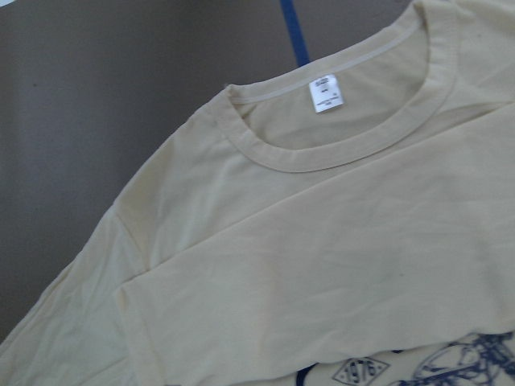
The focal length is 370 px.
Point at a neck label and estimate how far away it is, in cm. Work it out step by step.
Pixel: (326, 92)
Edges: (320, 78), (330, 109)
Apparent size = √((330 − 320)² + (109 − 78)²) = 33 px
Real size ≈ 2.6 cm
Depth = focal length × real size / apparent size = 370 × 2.6 / 33 = 29.2 cm
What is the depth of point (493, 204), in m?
0.235
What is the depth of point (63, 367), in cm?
33.9
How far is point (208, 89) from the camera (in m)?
0.325
